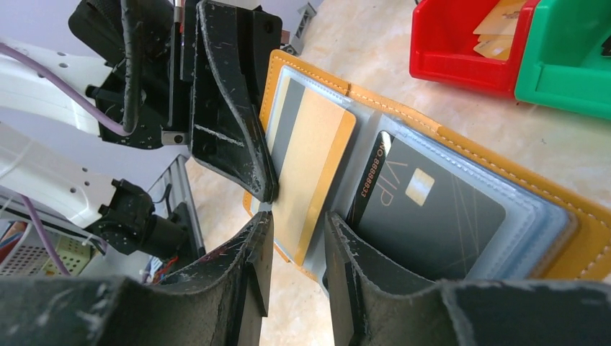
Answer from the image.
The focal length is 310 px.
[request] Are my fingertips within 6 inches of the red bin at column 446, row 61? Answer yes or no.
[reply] no
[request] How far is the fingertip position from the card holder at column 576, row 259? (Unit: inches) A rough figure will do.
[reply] 4 inches
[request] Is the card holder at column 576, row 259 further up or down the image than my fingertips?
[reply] down
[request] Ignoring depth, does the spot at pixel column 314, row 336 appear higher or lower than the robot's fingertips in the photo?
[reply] lower
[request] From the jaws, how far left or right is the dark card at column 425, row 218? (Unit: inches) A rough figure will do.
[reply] right by 2 inches
